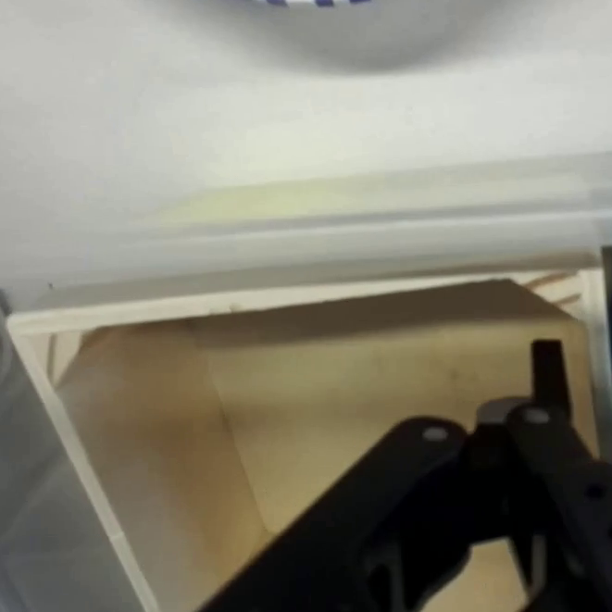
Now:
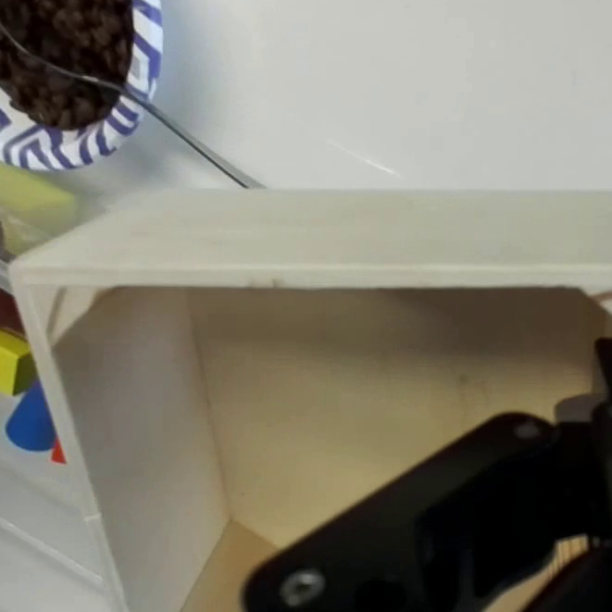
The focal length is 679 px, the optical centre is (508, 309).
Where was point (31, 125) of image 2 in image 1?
out of view
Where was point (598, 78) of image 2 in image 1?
out of view
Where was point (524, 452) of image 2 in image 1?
on the gripper
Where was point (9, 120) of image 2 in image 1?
out of view
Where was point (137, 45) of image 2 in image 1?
out of view
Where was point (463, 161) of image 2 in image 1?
out of view
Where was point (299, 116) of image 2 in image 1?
out of view
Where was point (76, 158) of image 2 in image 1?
out of view
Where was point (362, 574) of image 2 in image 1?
on the gripper
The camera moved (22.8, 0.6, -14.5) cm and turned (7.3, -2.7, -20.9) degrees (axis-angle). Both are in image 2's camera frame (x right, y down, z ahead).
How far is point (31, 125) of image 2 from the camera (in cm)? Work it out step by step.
Match in image 1: out of view, so can't triangulate
Estimated depth ≈ 33.5 cm
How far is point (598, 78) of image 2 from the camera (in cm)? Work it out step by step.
Match in image 1: out of view, so can't triangulate
Estimated depth ≈ 28.7 cm
